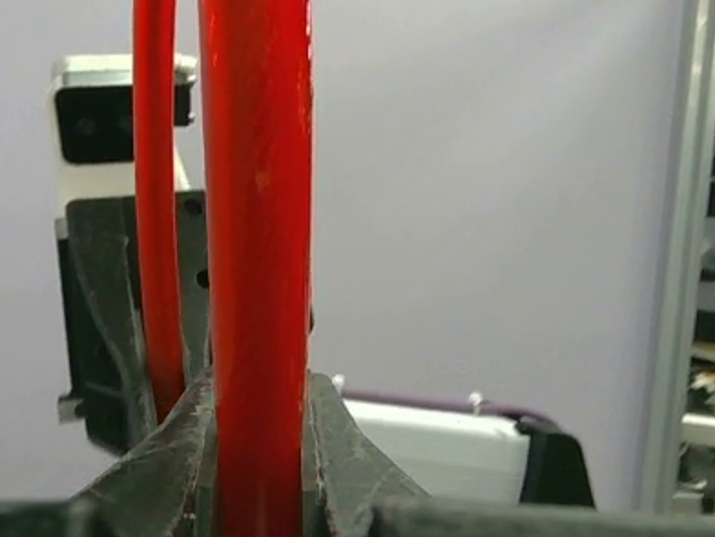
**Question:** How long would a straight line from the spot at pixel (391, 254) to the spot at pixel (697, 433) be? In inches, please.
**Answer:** 22.1 in.

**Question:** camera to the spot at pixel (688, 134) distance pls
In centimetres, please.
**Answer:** 75.4 cm.

